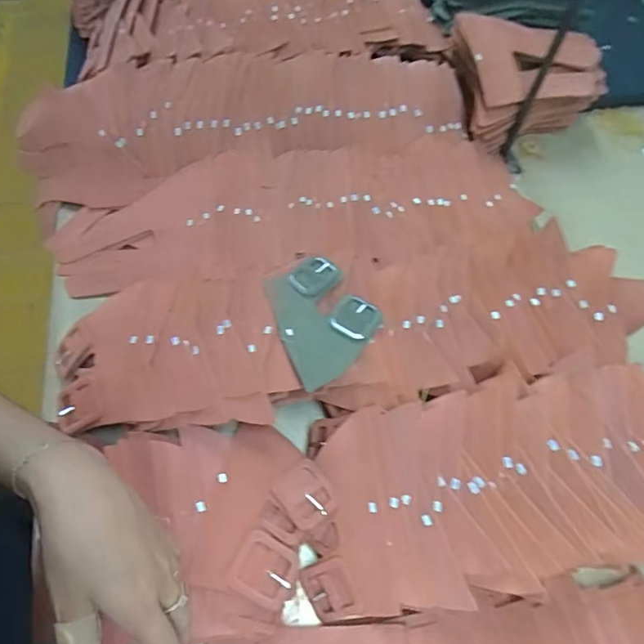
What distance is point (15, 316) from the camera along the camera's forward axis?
1.332 metres

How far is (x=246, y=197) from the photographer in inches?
22.78

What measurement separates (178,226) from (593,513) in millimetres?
499

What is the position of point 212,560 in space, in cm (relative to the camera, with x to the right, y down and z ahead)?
(-8.7, 19.0, 38.6)

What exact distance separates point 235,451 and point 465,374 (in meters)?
0.224

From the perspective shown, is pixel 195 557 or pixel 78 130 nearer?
pixel 195 557

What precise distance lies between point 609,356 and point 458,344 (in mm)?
150

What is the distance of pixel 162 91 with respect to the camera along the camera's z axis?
575 mm

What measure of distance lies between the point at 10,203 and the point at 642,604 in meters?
1.720

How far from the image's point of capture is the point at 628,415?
0.437m

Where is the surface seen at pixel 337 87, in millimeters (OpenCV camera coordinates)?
(21, -312, 636)

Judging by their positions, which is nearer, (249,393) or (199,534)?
(199,534)

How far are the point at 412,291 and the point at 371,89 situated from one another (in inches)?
12.45

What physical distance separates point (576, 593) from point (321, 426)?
0.845 feet

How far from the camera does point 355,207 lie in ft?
1.878

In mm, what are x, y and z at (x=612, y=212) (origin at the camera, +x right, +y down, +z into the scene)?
(391, -148, 647)

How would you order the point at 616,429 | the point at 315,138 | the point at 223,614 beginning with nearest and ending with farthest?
the point at 223,614 < the point at 616,429 < the point at 315,138

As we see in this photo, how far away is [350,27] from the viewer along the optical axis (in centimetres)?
67.1

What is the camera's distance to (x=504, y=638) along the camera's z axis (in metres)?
0.393

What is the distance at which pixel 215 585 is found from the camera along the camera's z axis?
38.0cm

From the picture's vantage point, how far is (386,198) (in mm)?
623

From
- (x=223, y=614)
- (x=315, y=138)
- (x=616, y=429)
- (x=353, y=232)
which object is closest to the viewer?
(x=223, y=614)

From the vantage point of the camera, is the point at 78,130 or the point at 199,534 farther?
the point at 78,130
